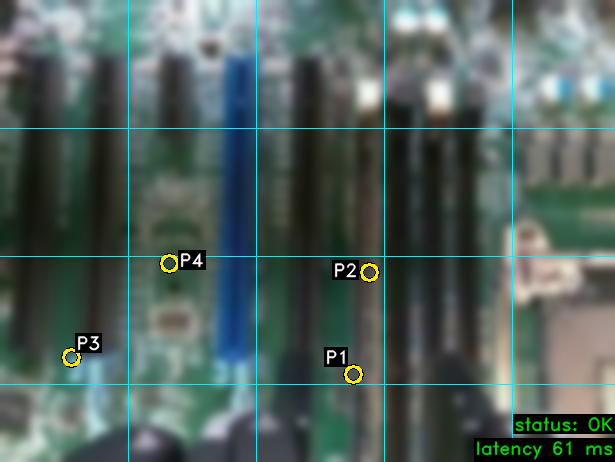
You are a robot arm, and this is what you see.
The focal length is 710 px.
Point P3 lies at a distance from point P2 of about 90 millimeters.
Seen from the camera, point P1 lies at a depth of 216 millimeters.
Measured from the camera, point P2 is 217 millimeters away.
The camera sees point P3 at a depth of 208 millimeters.
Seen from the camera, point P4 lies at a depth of 220 millimeters.
